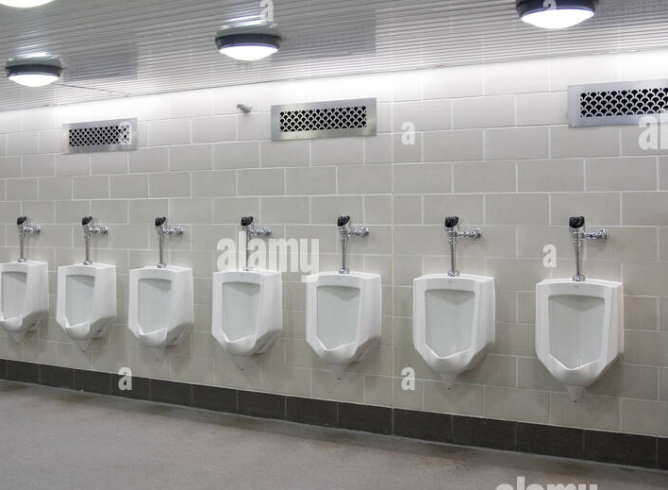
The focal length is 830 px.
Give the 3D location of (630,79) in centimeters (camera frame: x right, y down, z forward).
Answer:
(159, -88, 471)

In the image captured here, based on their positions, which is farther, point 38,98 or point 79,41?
point 38,98

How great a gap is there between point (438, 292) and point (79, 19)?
2.50m

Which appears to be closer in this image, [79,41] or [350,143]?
[79,41]

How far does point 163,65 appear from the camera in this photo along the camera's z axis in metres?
4.94

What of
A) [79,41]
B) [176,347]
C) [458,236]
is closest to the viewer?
[79,41]

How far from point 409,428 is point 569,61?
233 centimetres

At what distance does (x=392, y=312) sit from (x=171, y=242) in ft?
5.79

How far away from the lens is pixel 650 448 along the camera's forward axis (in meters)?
4.55

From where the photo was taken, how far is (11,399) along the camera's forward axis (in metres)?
6.07

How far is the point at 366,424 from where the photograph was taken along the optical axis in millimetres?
5257

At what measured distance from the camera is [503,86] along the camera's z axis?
4.98 meters

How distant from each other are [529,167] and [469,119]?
0.47 m

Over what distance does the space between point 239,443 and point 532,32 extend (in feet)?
9.25

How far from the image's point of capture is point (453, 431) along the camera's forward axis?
502 centimetres

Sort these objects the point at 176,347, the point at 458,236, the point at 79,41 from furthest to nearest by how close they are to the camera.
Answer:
the point at 176,347
the point at 458,236
the point at 79,41

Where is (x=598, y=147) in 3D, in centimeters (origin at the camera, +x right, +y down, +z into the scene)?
(144, -53, 474)

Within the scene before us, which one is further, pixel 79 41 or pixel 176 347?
pixel 176 347

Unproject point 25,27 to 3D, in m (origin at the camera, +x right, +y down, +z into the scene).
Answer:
(-1.49, -1.04, 3.96)

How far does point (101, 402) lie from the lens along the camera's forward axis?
19.7ft

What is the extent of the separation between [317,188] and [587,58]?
1.77 metres

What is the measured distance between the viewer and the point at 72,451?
4.73 metres

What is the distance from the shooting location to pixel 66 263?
21.1 ft
